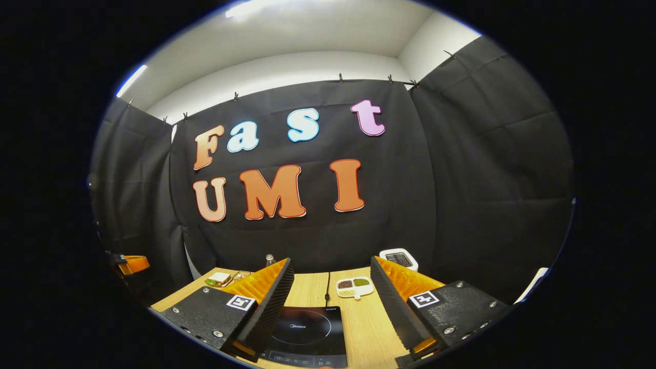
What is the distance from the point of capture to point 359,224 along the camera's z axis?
0.86 metres

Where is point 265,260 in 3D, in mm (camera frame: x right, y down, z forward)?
(-378, 488, 836)

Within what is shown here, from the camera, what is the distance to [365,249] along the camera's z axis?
0.85m

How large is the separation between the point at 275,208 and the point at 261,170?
10.04 inches

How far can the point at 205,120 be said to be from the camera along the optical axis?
0.90 meters

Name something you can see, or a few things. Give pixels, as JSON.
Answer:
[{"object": "induction cooktop", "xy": [307, 331]}]

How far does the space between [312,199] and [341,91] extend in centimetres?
81.1

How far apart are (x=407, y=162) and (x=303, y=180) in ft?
1.98

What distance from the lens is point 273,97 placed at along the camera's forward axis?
91.0cm

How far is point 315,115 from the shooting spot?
2.927ft

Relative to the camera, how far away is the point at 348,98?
90.9 centimetres

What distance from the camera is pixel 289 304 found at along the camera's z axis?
498 mm

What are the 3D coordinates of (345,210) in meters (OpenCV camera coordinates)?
(0.085, 0.138, 0.862)

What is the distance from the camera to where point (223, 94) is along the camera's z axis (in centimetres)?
100.7

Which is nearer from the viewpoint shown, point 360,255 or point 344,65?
point 360,255

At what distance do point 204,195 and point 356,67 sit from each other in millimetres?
1600

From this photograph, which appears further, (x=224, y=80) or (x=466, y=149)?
(x=224, y=80)

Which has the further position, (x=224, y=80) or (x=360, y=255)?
(x=224, y=80)
